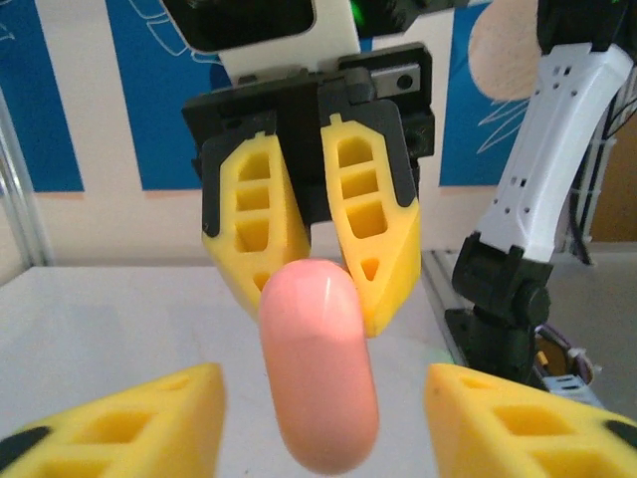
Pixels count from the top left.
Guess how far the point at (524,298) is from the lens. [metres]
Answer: Estimated at 0.365 m.
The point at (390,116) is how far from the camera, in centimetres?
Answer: Somewhere near 12.2 cm.
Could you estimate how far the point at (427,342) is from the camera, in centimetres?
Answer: Looks like 49.2 cm.
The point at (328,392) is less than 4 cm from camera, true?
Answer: No.
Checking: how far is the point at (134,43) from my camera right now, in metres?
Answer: Depth: 0.629 m.
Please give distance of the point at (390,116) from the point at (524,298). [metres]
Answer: Close to 0.311 m.
